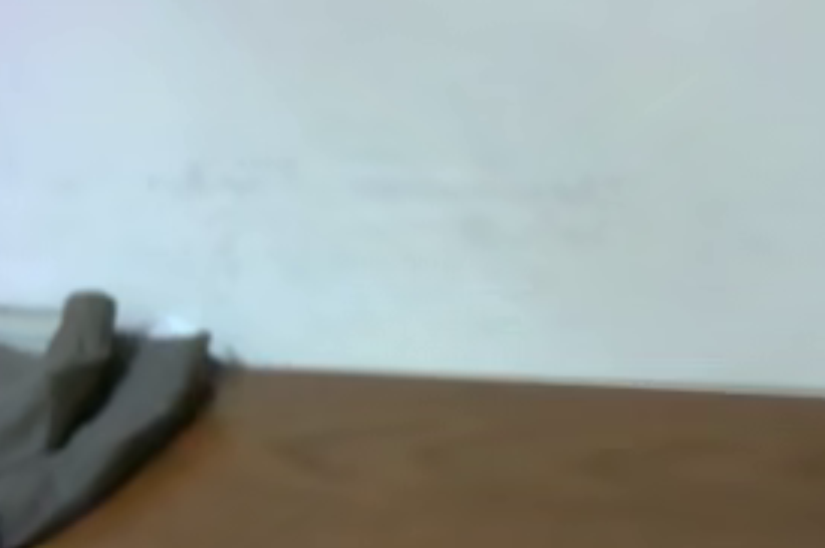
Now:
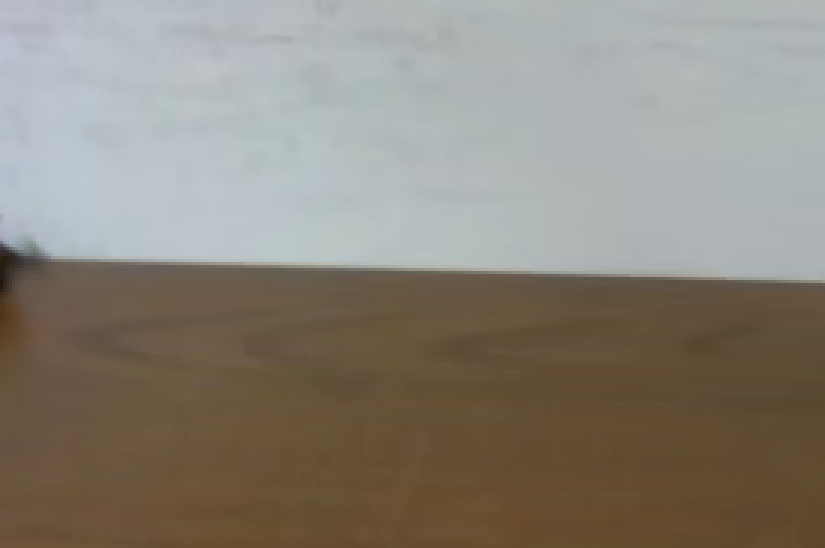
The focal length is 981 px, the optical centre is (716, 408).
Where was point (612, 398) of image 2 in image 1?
[733, 521]
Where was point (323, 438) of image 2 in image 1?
out of view
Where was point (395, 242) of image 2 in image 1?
[540, 358]
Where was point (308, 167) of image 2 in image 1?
[469, 296]
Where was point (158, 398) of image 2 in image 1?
[354, 511]
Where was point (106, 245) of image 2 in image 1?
[295, 355]
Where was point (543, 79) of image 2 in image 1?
[674, 228]
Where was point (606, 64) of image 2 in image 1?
[730, 217]
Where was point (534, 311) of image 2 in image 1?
[661, 428]
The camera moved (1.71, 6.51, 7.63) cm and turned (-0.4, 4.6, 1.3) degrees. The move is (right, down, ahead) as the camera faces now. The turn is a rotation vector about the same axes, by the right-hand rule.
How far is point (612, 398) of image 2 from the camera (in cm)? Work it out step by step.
Match in image 1: (733, 521)
Lens distortion: small
Corrected for the turn = (733, 521) rotated by (0.4, -4.6, -1.3) degrees = (657, 515)
Parallax in y = 515 - 398 = 117 px
Pixels from centre = 515 - 408 = 107 px
Depth = (focal length * move down - pixels from centre * move ahead) / parallax = (981 * 6.51 - 107 * 7.63) / 117 = (6386.31 - 816.41) / 117 = 5569.9 / 117 = 47.6 cm
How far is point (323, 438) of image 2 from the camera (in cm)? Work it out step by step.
Match in image 1: out of view, so can't triangulate
Estimated depth ~ 44.5 cm
